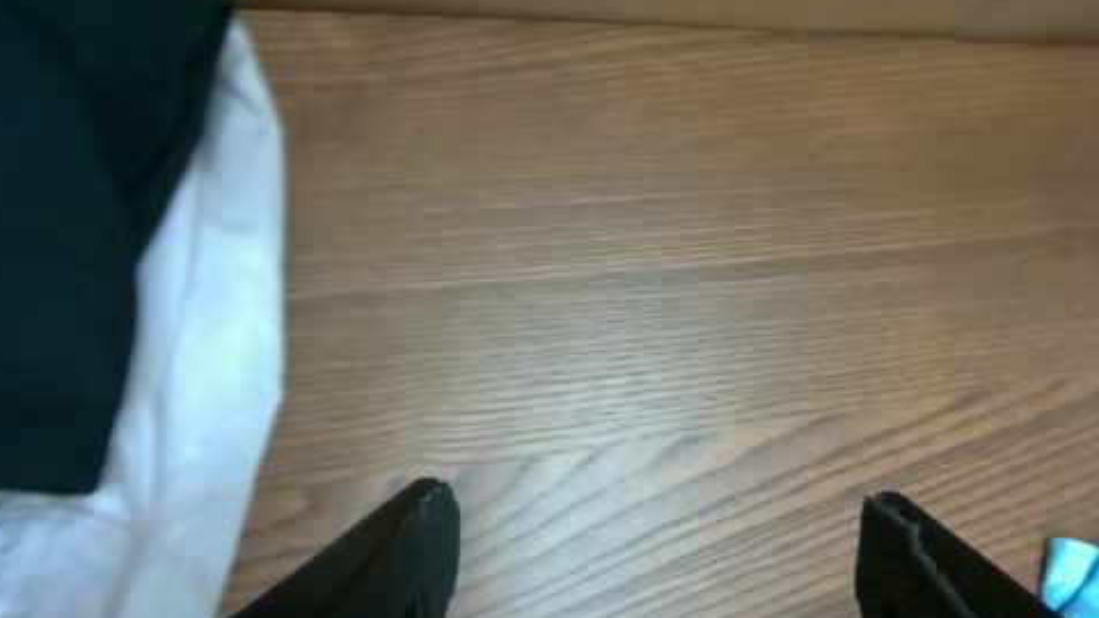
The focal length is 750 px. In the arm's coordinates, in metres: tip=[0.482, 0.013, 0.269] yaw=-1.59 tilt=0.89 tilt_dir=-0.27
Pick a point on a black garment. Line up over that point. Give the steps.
Black garment: pixel (74, 35)
Where the gripper would land: (483, 551)
Offset right in the picture ≈ -0.151 m
Offset up in the picture ≈ 0.145 m
Picture right, in the arm's axes = (cos(yaw), sin(yaw)) = (cos(-1.59), sin(-1.59)) = (-0.019, -1.000)
Picture up, in the arm's axes = (-sin(yaw), cos(yaw)) = (1.000, -0.019)
Move = offset right · picture right + offset up · picture up = -0.151 · (-0.019, -1.000) + 0.145 · (1.000, -0.019) = (0.148, 0.148) m
New position = tip + move = (0.482, 0.013) + (0.148, 0.148) = (0.630, 0.161) m
Length of the move = √(0.148² + 0.148²) = 0.209 m
Lined up already (within 0.02 m)? 0.209 ≥ 0.02, so no
